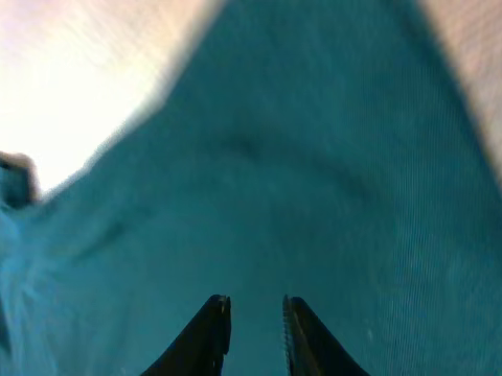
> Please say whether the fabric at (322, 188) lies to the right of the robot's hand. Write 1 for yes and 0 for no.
1
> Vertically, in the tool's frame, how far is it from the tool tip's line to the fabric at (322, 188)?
Up 0.7 cm
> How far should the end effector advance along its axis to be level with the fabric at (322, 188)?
Roughly 6.8 cm
